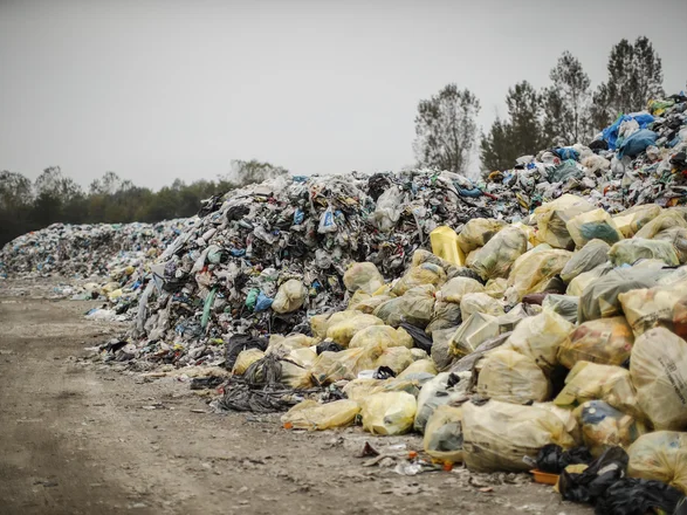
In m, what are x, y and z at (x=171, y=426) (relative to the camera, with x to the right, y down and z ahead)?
(-1.34, 1.32, 4.31)

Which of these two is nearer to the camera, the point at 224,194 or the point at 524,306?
the point at 524,306

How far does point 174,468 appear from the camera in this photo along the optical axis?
3.37 m

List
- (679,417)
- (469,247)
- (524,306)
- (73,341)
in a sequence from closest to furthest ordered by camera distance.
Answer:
1. (679,417)
2. (524,306)
3. (469,247)
4. (73,341)

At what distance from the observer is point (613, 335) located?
315cm

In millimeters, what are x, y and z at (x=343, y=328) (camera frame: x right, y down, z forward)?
(1, 716, 5570)

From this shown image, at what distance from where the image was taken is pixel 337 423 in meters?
4.09

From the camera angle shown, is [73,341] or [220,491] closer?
[220,491]

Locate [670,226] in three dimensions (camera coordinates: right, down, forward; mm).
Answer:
(2843, -270, 4778)

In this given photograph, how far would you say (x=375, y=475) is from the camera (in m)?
3.18

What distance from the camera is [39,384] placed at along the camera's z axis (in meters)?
5.77

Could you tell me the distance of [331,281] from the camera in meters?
7.61

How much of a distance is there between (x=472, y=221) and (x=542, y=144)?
18321 mm

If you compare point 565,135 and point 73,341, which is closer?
point 73,341

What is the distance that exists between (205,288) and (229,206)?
5.31ft

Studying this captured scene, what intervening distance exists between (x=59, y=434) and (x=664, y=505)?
3.86 meters

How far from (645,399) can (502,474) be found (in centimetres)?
83

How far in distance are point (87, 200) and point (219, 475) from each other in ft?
157

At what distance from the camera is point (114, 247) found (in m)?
24.9

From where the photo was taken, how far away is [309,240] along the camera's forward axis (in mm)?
8003

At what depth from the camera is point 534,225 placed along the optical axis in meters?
6.67

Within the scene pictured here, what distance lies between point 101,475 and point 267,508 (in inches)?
44.5

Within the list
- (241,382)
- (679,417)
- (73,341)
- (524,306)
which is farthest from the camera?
(73,341)
